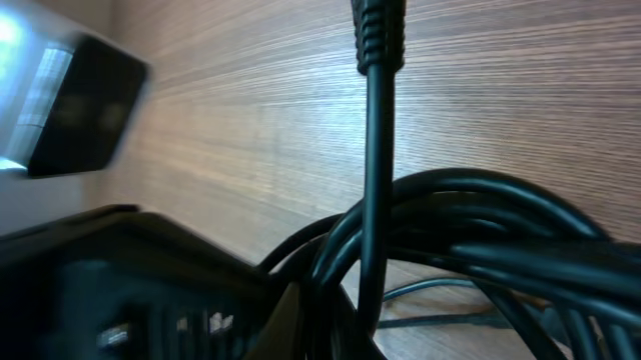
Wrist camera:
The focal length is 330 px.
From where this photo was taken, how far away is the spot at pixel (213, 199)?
Approx. 423 millimeters
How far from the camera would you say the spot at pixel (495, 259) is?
Approx. 84 millimeters
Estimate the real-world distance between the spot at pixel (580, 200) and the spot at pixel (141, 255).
Approx. 206 millimeters
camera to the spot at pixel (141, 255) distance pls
Approx. 97 millimeters
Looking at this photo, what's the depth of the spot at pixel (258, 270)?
Approx. 115 millimeters
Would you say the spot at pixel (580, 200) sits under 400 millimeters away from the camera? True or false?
True
